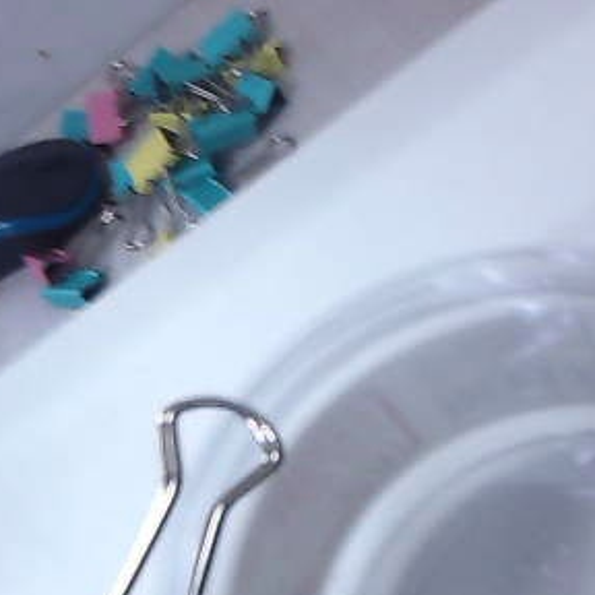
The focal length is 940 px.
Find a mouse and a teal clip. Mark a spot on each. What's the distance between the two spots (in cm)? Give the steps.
Mouse: at (21, 205), depth ≈ 42.1 cm
Teal clip: at (67, 290), depth ≈ 40.4 cm
Offset across the image ≈ 4.5 cm
Depth offset = 42.1 - 40.4 = 1.7 cm
Distance = sqrt(offset across the image^2 + depth offset^2) = sqrt(4.5^2 + 1.7^2) = 4.8 cm
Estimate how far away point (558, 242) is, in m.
0.22
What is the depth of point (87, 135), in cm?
45.5
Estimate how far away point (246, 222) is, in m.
0.29
